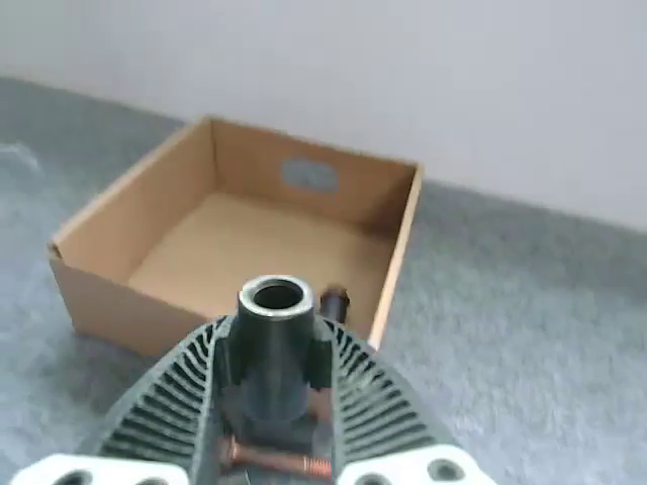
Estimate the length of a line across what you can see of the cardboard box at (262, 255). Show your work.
True span ~ 18.7 cm
Opposite edges: (80, 212), (394, 287)
Span in pixels = sqrt((394 - 80)**2 + (287 - 212)**2) = 323 px
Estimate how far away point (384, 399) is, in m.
0.092
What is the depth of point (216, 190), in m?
0.420
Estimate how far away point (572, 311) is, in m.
0.342
